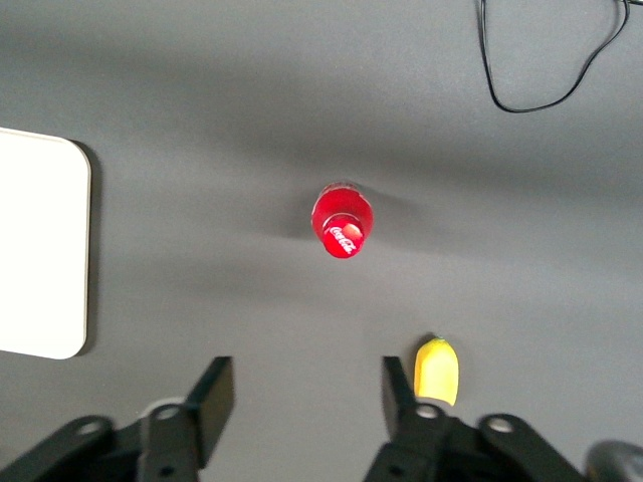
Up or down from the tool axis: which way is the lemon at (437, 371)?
down

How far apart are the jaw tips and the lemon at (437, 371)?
approx. 303 mm

